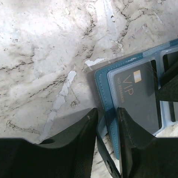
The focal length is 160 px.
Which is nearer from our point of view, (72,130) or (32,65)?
(72,130)

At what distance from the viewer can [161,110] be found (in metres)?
0.173

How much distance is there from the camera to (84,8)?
13.2 cm

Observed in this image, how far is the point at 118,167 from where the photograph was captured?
6.99 inches

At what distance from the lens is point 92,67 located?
0.144 meters

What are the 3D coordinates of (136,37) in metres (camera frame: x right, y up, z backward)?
(0.047, 0.051, -0.155)

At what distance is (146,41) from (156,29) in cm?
1.8

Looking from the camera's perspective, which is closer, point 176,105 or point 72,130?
point 72,130

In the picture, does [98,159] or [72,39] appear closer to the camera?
[72,39]

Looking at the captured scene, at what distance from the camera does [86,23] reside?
13.5 cm

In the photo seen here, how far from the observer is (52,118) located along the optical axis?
139mm

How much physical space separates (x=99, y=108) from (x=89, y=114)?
3.1 centimetres

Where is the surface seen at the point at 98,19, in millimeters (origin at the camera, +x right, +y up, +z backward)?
(8, 59, -137)

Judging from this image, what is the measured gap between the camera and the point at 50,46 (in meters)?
0.128

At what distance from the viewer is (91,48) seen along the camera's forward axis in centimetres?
14.0

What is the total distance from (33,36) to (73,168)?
9.6 cm
